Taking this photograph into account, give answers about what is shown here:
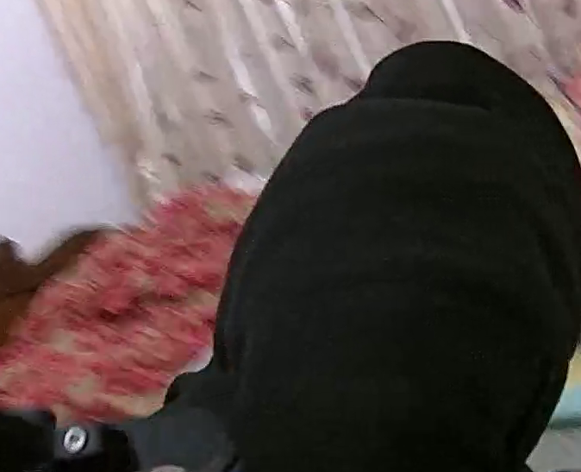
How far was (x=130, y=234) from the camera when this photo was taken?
1379 millimetres

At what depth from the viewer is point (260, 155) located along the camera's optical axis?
1.51m

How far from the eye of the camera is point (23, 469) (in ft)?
0.53

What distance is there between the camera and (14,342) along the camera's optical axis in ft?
3.96

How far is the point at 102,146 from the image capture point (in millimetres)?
1643

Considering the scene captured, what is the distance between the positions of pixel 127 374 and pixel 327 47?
0.78 meters

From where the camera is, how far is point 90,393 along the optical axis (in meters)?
0.97

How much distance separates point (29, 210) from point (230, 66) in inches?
22.68

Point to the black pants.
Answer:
[408,292]

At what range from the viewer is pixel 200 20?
1.46 meters

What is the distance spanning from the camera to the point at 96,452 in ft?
0.53

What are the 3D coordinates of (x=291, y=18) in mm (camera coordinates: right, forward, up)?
(-5, 1341, 472)

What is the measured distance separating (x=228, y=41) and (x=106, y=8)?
377 millimetres

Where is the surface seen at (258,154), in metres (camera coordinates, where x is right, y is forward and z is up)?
(-0.078, 1.516, 0.192)
